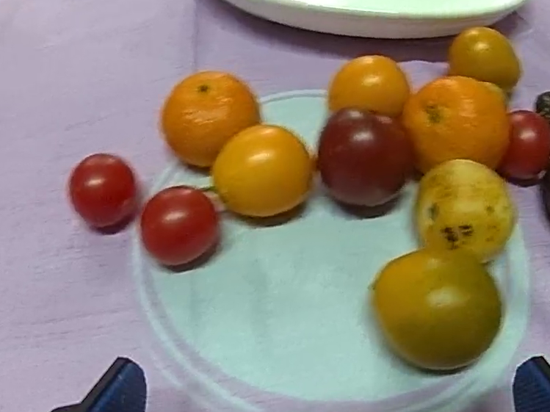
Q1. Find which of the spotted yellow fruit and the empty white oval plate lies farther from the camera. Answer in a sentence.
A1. The empty white oval plate is more distant.

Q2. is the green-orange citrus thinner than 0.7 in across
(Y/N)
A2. N.

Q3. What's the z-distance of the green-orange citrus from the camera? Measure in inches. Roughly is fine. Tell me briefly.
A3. Approximately 5 in.

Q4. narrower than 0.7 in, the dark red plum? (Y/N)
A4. N.

